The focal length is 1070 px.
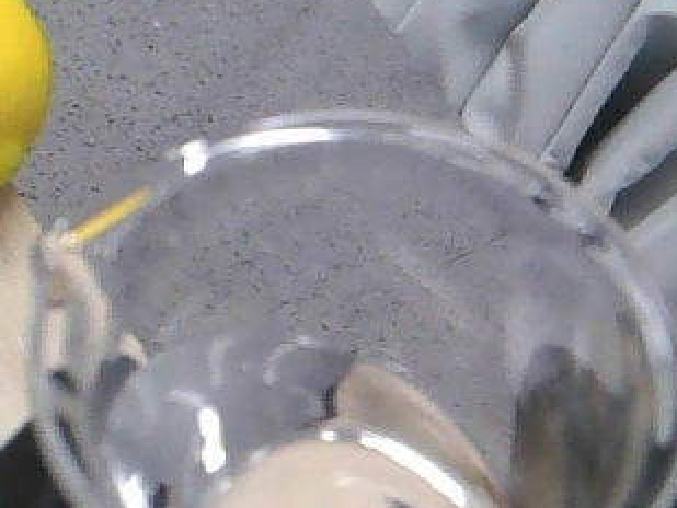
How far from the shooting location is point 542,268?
0.094m

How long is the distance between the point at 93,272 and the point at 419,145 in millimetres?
30

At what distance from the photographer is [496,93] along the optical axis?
613 mm

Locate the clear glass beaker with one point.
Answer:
(356, 406)

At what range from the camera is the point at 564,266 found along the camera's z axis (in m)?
0.092

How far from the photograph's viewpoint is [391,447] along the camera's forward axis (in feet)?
0.375

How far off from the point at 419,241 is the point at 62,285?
1.31 inches

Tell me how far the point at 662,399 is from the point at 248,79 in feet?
1.423

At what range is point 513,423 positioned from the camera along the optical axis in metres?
0.106

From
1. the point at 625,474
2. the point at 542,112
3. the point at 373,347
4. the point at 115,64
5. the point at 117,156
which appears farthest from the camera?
the point at 542,112

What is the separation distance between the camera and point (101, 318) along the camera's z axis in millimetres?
93

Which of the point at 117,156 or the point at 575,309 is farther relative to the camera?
the point at 117,156

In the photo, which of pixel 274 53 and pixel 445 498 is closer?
pixel 445 498

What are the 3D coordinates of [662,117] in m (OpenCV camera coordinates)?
(0.164, -0.069, 0.538)

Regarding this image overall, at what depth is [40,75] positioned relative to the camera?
0.293m

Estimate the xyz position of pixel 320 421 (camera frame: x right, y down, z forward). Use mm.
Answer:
(-2, 17, 115)

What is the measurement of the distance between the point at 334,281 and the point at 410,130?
19mm

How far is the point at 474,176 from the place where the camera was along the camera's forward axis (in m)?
0.095
